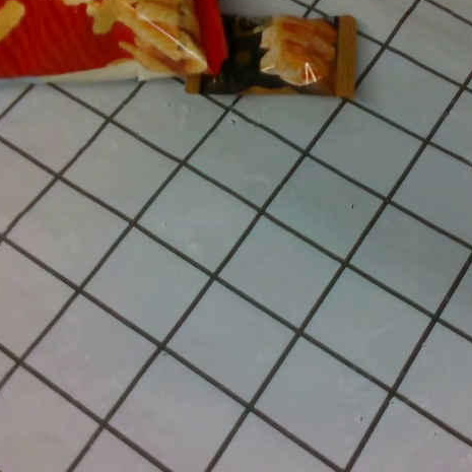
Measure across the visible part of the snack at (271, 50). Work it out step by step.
Physical size ≈ 4.0 cm
Opposite edges: (270, 92), (272, 16)
Size in the image = √((272 − 270)² + (92 − 16)²) = 76 px
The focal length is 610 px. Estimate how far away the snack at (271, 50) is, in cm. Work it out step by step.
Distance = focal length × physical size ÷ size in the image = 610 × 4.0 ÷ 76 = 32.1 cm
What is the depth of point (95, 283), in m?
0.287
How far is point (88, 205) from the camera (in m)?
0.301
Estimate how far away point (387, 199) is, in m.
0.301
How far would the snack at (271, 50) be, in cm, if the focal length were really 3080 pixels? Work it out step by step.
Distance = focal length × physical size ÷ size in the image = 3080 × 4.0 ÷ 76 = 162.1 cm
